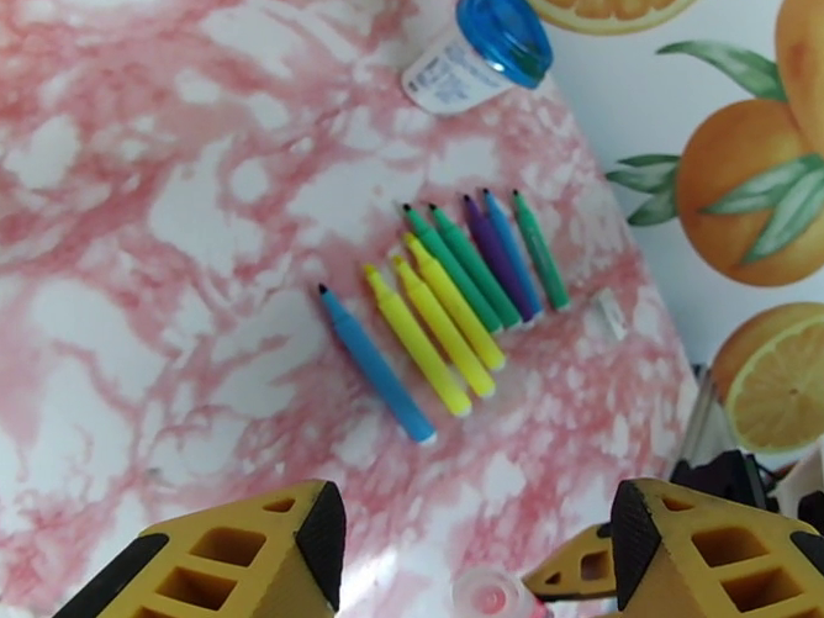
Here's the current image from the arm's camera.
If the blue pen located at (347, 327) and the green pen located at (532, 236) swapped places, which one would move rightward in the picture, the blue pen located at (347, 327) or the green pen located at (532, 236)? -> the blue pen
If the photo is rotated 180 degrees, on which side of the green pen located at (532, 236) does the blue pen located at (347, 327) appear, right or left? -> right
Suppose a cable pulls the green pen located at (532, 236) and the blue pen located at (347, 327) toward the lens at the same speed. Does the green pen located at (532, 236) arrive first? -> no
